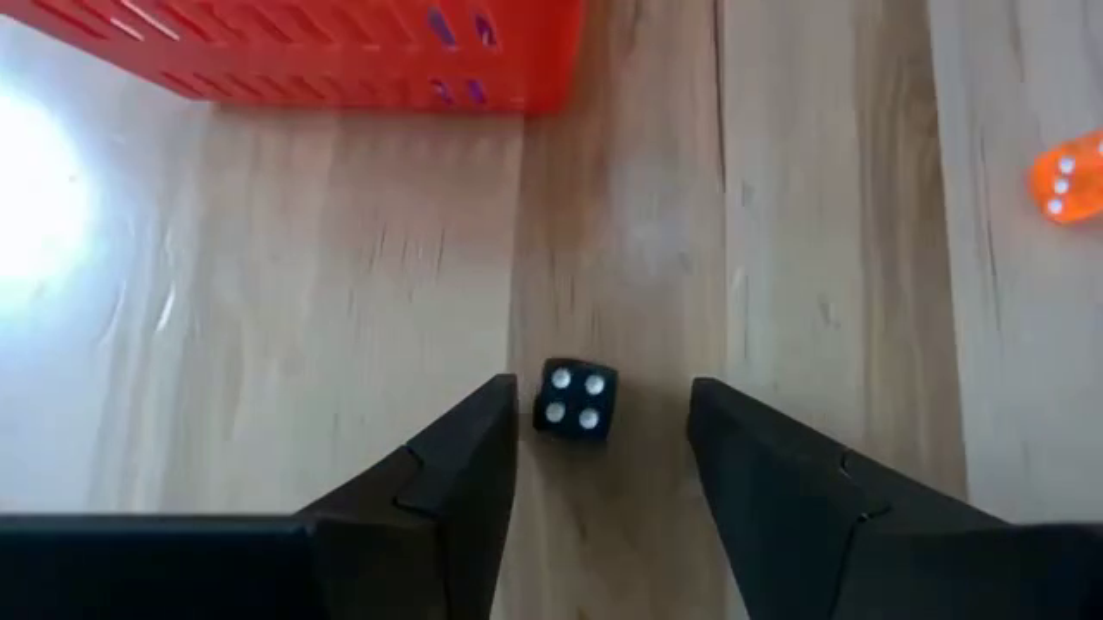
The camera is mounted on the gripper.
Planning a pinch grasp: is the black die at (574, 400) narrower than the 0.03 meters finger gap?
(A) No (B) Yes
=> B
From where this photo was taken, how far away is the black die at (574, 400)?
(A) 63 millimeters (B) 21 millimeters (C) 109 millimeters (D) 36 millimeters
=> C
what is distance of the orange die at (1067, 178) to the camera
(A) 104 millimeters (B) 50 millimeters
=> A
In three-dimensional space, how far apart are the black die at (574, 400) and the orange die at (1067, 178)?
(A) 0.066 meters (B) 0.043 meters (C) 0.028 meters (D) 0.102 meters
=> D
